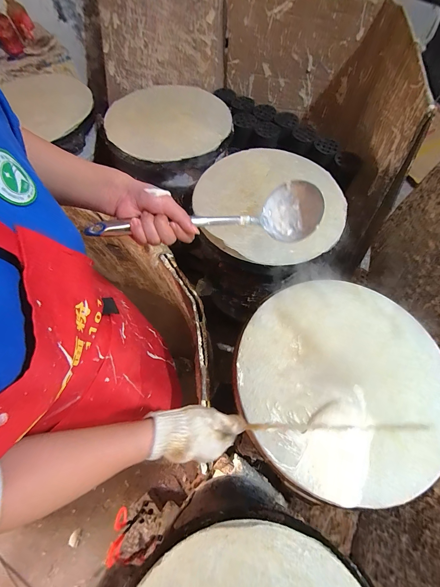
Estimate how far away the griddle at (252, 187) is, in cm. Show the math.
Endpoints: (191, 207), (347, 207)
Real size ~ 39.5 cm
Size in the image = 347 - 191 = 156 px
Focal length ~ 260 px
Distance = focal length * real size / size in the image = 260 * 39.5 / 156 = 65.8 cm
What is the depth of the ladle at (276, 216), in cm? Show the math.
Endpoints: (87, 235), (316, 187)
Real size ~ 34.4 cm
Size in the image = sqrt((316 - 87)**2 + (235 - 187)**2) = 234 px
Distance = focal length * real size / size in the image = 260 * 34.4 / 234 = 38.2 cm
